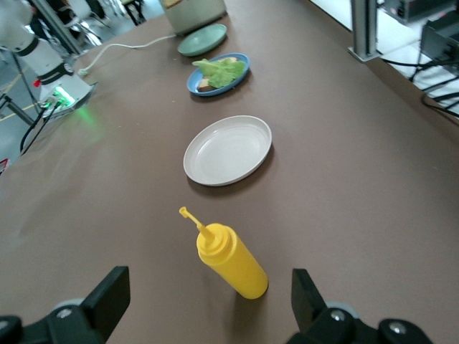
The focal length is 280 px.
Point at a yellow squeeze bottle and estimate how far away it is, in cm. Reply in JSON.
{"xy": [231, 260], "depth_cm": 30.4}
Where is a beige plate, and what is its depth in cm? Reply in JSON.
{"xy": [227, 149], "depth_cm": 61.1}
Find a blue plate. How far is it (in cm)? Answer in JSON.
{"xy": [244, 58], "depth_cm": 82.8}
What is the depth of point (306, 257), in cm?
40.4
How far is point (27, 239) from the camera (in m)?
0.671
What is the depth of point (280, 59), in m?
0.791
